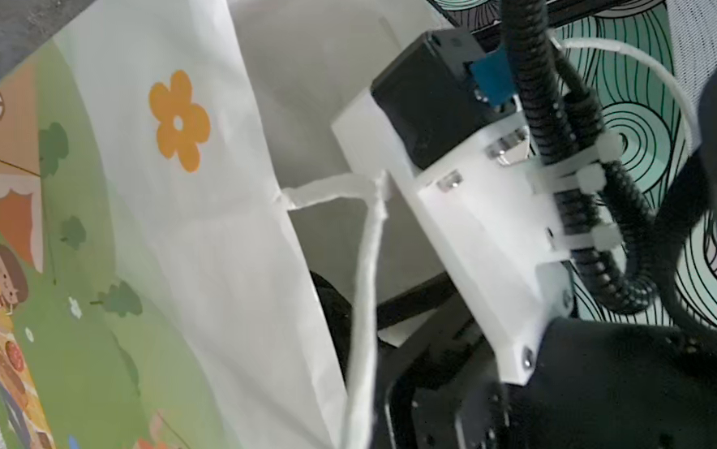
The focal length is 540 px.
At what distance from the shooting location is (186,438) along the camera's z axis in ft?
0.60

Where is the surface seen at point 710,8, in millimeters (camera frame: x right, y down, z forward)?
(426, -249, 687)

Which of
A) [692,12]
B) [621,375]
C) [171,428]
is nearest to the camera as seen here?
[621,375]

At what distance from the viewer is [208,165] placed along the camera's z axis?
0.14 metres

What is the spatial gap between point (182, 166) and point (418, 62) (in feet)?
0.23

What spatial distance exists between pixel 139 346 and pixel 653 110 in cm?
80.2

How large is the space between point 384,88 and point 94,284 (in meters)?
0.12

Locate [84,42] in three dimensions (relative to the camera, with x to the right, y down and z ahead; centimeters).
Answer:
(-8.2, -5.0, 15.2)

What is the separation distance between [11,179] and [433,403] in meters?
0.17

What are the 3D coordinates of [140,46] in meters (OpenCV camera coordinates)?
(-0.060, -0.045, 0.140)

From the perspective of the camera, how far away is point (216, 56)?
13.1cm

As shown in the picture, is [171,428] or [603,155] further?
[171,428]

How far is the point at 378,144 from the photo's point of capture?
164 millimetres

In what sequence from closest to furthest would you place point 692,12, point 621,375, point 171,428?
point 621,375 < point 171,428 < point 692,12

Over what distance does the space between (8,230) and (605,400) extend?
0.22 meters

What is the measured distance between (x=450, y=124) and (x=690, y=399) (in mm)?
84

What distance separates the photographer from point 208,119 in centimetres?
13.5

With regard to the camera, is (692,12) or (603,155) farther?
(692,12)

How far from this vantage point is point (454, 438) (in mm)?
142

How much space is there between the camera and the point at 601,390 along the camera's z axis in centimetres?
15.1

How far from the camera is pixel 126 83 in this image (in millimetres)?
147

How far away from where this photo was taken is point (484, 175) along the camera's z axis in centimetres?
15.8
